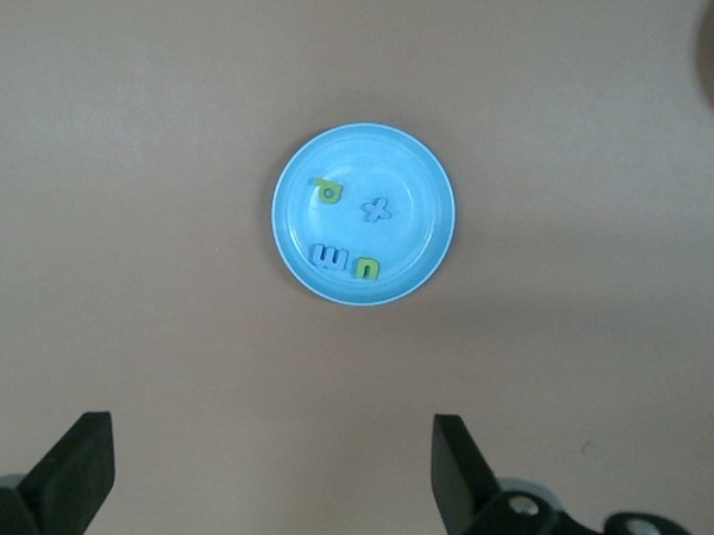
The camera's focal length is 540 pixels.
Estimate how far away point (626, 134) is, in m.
0.608
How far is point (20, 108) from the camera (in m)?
0.601
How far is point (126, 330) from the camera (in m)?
0.635
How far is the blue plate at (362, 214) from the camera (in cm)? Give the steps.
Real span ≈ 20.0 cm
Edges: (363, 123), (363, 305)
Apparent span = 305 − 123 = 182 px
Distance = focal length × real span / apparent span = 540 × 20.0 / 182 = 59.3 cm
